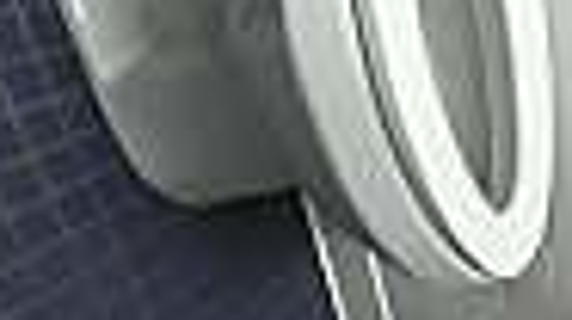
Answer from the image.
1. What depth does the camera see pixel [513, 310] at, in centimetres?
That's 81.5 cm.
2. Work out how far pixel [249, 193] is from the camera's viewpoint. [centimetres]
It's roughly 74.2 cm from the lens.
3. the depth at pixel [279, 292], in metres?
Depth: 0.945 m.
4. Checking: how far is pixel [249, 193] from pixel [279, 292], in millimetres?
~275 mm
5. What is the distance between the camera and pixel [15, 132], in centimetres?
It's about 63.7 cm away.
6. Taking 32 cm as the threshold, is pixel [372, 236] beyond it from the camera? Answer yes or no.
Yes.
